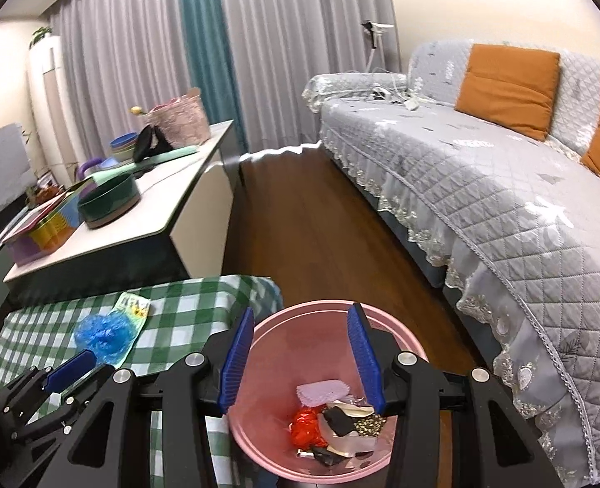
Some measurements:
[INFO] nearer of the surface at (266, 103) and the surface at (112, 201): surface at (112, 201)
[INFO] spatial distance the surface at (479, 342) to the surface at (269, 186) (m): 1.289
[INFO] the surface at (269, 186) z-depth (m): 1.450
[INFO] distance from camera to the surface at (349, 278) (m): 0.776
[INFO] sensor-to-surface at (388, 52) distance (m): 1.612
